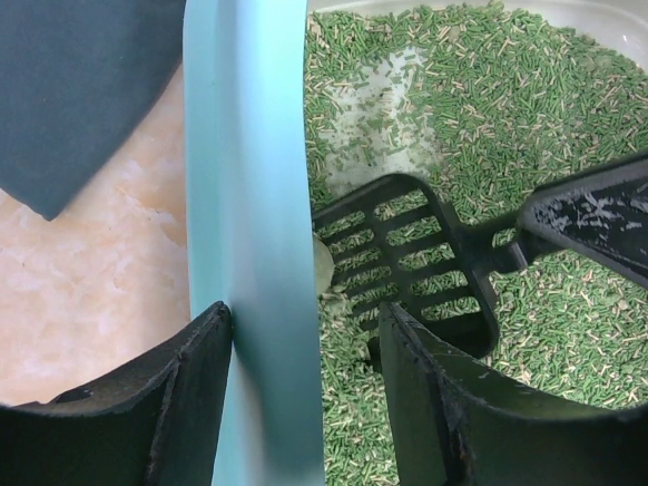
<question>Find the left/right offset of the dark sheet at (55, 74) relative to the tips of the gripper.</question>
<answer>0.135 meters to the left</answer>
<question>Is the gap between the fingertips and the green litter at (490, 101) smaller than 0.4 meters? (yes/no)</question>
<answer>yes</answer>
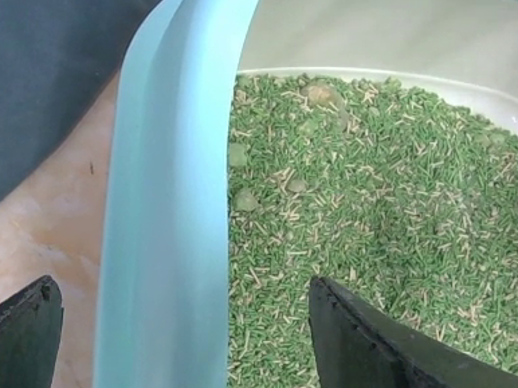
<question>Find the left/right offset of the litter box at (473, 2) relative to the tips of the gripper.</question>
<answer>0.155 meters to the right</answer>
